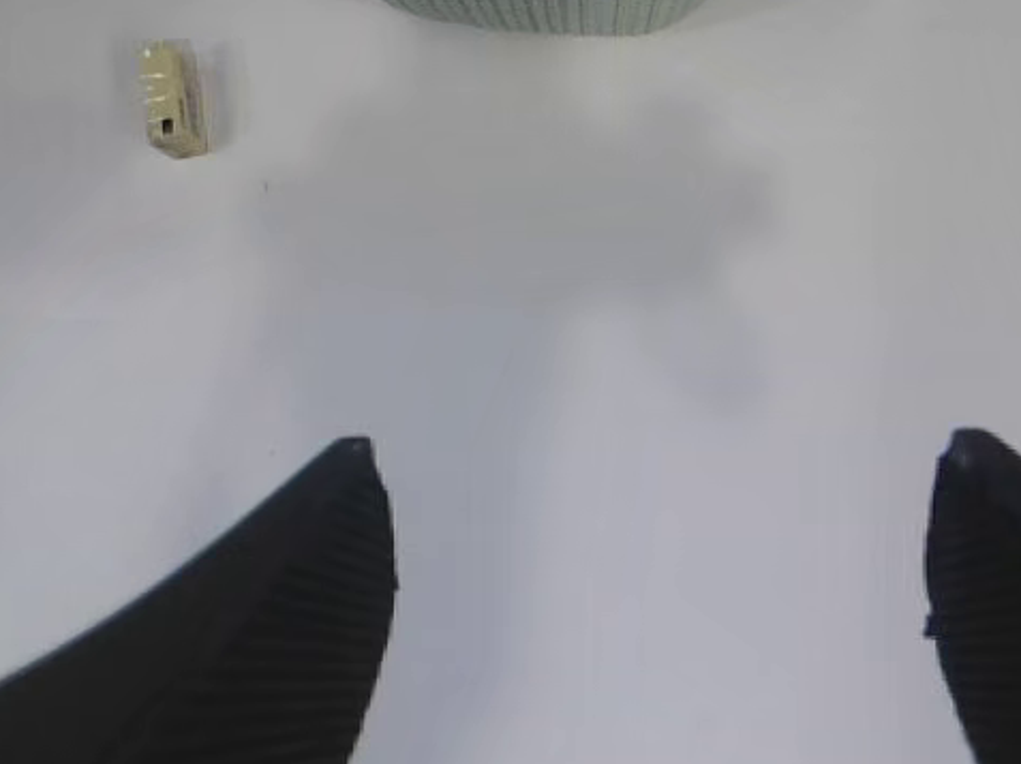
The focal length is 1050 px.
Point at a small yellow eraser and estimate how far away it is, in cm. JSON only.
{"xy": [170, 86], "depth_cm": 33.7}
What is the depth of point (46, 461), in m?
0.331
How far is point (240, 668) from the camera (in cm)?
8.0
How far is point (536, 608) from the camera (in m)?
0.326
